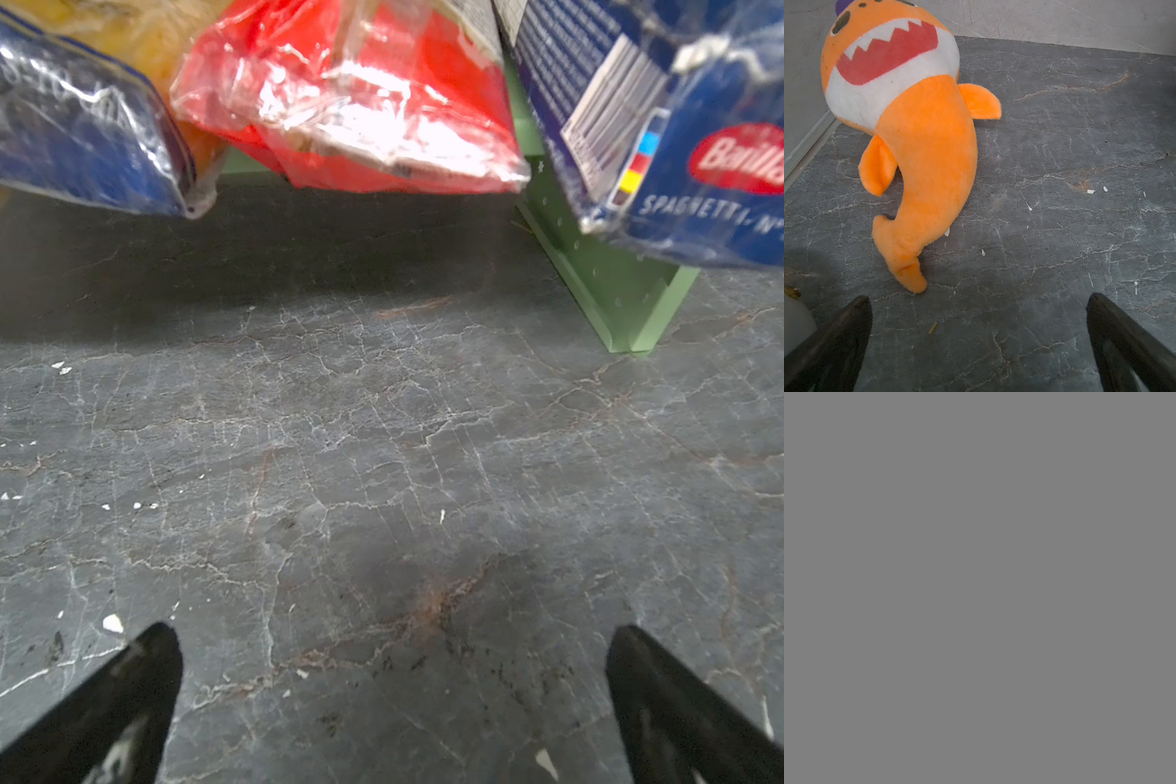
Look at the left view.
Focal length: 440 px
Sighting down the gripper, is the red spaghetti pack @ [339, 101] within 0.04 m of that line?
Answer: No.
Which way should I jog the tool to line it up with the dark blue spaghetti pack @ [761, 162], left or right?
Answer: Right.
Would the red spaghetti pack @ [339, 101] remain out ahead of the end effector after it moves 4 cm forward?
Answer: Yes.
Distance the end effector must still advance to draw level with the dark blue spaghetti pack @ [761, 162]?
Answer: About 29 mm.
